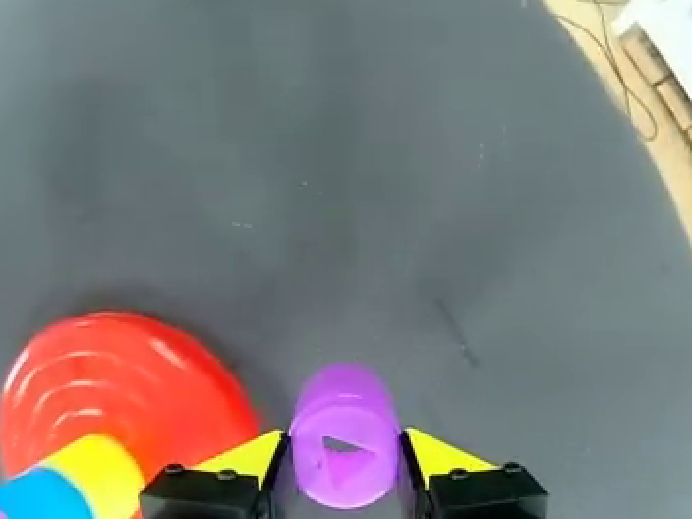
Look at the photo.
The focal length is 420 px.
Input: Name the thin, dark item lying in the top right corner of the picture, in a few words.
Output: A looped cable or cord
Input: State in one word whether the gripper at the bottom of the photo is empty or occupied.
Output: Occupied
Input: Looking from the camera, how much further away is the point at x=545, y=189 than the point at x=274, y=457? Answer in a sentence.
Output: The depth gap between the point at x=274, y=457 and the farther point at x=545, y=189 is 5.1 inches.
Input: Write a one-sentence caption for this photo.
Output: A robot gripper holds a purple object above a dark grey surface, near a round red object.
